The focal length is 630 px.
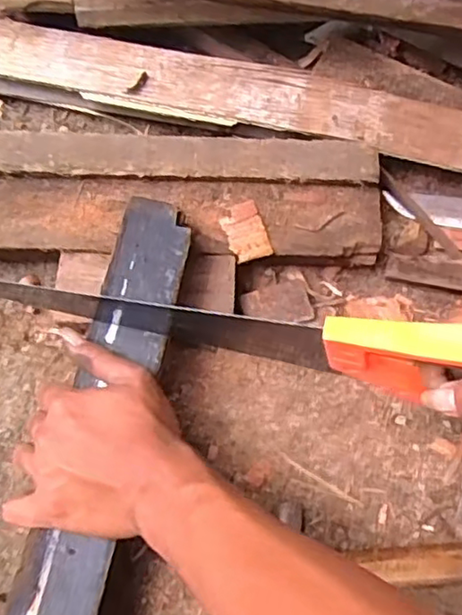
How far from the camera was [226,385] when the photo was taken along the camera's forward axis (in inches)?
20.69

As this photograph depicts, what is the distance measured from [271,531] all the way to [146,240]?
0.24m

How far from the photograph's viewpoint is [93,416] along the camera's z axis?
41.1 centimetres

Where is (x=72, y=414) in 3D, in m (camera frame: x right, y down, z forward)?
(-0.100, 0.066, 0.410)

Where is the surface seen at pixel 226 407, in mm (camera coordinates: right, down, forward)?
(-3, 79, 521)

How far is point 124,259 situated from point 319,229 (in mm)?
167

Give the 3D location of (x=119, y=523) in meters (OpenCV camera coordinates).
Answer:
(-0.068, 0.130, 0.404)

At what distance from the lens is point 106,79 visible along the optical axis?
54.9 cm

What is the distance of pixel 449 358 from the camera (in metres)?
0.34

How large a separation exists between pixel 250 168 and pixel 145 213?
103 mm

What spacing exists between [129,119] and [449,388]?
383 millimetres

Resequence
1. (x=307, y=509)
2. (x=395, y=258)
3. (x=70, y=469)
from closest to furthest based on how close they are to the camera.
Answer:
(x=70, y=469), (x=307, y=509), (x=395, y=258)

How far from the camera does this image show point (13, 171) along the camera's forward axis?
51.7cm

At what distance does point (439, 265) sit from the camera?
1.828ft

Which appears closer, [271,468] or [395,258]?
[271,468]

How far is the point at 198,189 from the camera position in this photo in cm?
53.2

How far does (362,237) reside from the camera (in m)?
0.53

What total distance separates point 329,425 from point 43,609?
240mm

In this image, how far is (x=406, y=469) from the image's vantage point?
1.694 ft

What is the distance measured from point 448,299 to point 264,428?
0.21 m

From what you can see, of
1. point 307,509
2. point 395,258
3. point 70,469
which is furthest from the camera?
point 395,258

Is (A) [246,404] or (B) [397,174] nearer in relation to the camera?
(A) [246,404]

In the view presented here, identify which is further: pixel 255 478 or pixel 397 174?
pixel 397 174
